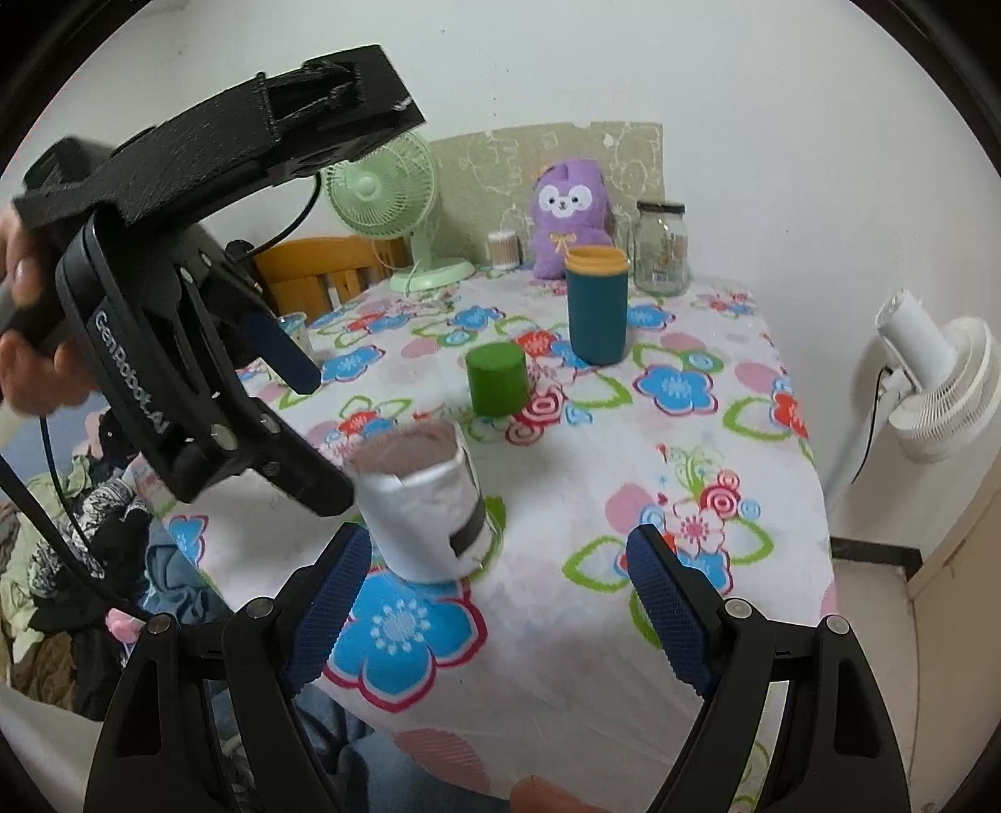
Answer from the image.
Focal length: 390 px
Q1. If this photo were mirrored horizontally, which would appear on the right, the green desk fan or the teal tumbler?
[A] the green desk fan
[B] the teal tumbler
A1. A

Q2. If the camera were centred on the green desk fan and should pan to centre the teal tumbler, which pan direction would be an error, right or left?
[A] right
[B] left
A2. B

Q3. Of the statements the green desk fan is nearer or the teal tumbler is nearer, regarding closeness to the lens, which one is an error?
[A] the green desk fan is nearer
[B] the teal tumbler is nearer
A3. A

Q4. Sorting items by how far they are from the camera, closest first, does the green cup come after the green desk fan?
[A] no
[B] yes
A4. A

